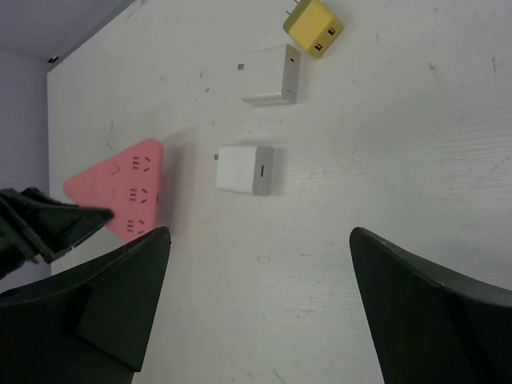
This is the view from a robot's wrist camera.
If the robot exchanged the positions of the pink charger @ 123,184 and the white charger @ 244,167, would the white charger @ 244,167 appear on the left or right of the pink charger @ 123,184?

left

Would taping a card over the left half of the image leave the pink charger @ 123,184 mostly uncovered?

no

